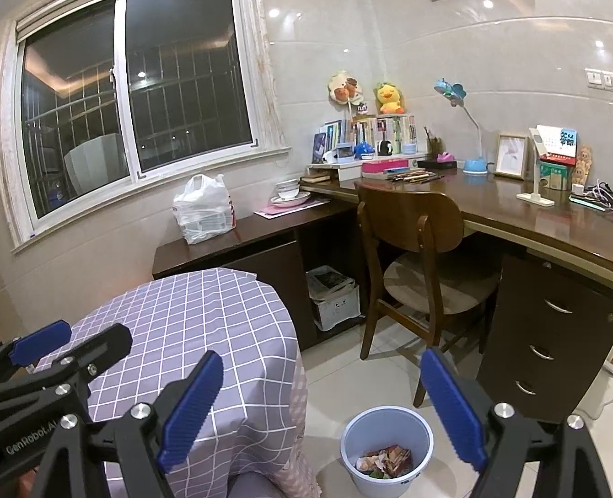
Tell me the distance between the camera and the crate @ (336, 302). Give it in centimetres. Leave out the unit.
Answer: 135.4
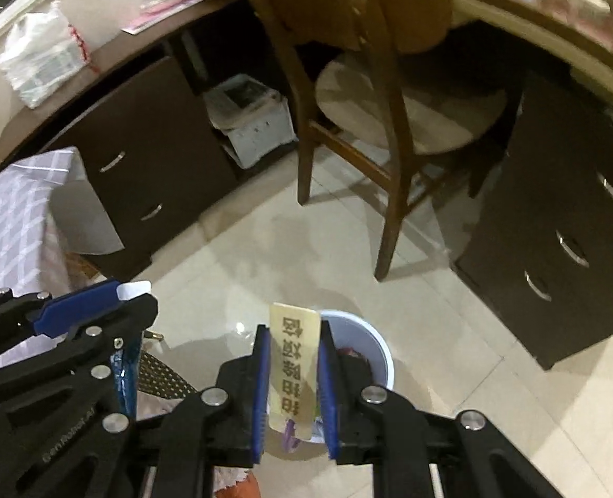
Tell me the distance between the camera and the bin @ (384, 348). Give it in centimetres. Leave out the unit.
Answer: 54.8
